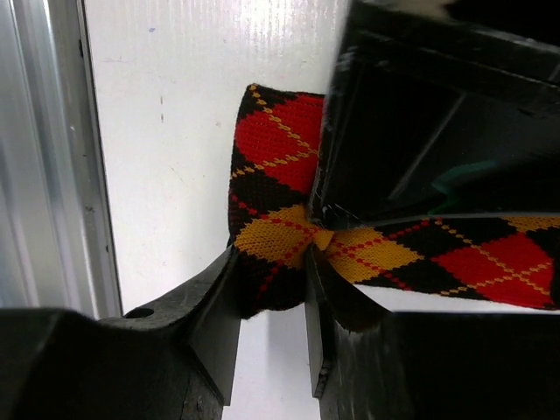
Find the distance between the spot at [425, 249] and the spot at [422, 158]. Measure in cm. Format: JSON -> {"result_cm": 8.1}
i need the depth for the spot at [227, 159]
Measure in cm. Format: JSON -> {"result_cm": 16.0}
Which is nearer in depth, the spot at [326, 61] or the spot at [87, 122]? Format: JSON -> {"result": "spot at [326, 61]"}
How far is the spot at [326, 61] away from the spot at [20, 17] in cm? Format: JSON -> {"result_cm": 14.0}
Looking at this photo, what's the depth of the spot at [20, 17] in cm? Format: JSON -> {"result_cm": 15.4}
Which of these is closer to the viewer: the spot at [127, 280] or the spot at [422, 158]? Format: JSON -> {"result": "spot at [422, 158]"}
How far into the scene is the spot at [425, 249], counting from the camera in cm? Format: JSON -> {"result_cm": 14.6}
